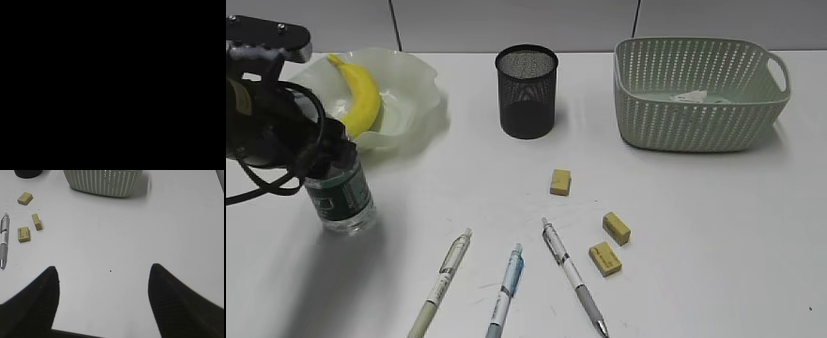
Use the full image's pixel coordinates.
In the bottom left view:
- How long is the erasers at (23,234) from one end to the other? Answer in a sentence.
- Judging from the image, the erasers at (23,234) is about 3.2 cm long.
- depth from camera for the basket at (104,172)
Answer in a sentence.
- Relative to the camera, the basket at (104,172) sits at a depth of 44.2 cm.
